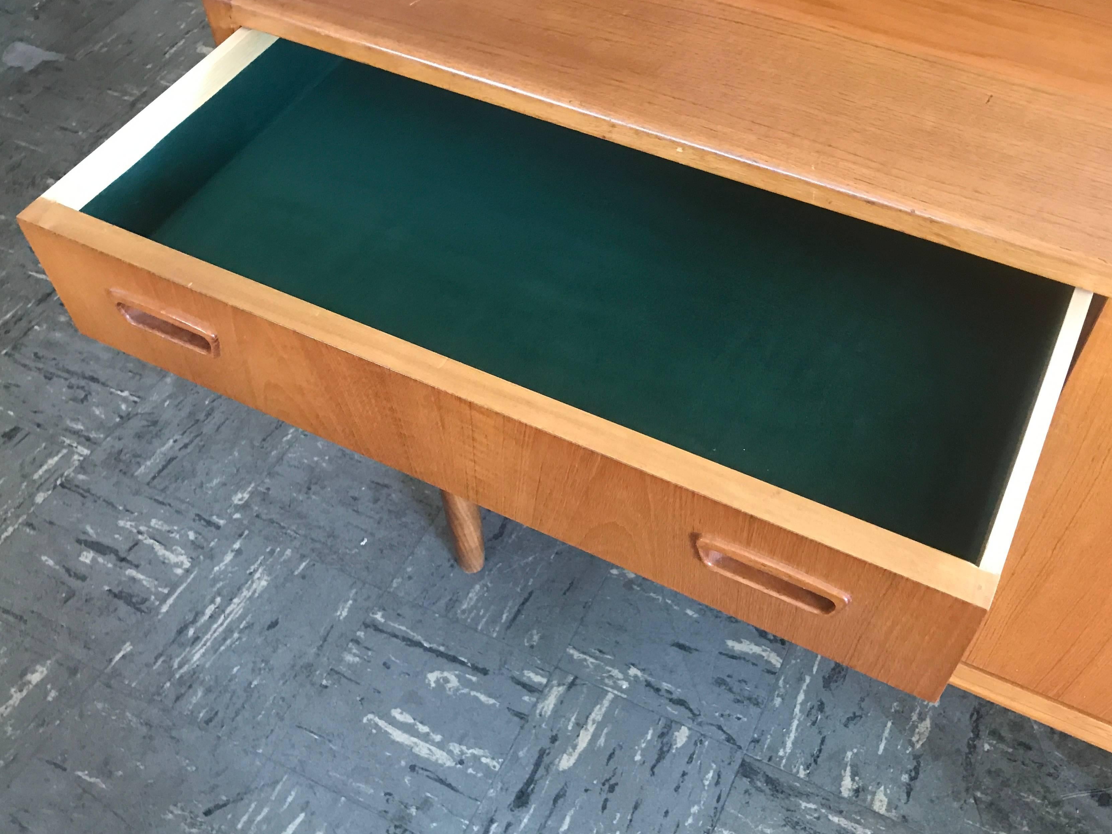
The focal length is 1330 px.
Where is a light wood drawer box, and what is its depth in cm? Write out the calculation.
Pixel: (581, 339)
Opposite edges: (77, 168), (1019, 493)
Span in pixels = √((1019 − 77)² + (493 − 168)²) = 996 px
Real span ≈ 79.6 cm
Distance from the camera = focal length × real span ÷ span in pixels = 1330 × 79.6 ÷ 996 = 106.3 cm
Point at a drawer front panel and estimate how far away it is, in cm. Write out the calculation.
Pixel: (523, 469)
Opposite edges: (29, 232), (962, 652)
Span in pixels = √((962 − 29)² + (652 − 232)²) = 1023 px
Real span ≈ 72.8 cm
Distance from the camera = focal length × real span ÷ span in pixels = 1330 × 72.8 ÷ 1023 = 94.6 cm
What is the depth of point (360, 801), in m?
1.276
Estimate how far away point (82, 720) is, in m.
1.326
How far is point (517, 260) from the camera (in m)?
1.130
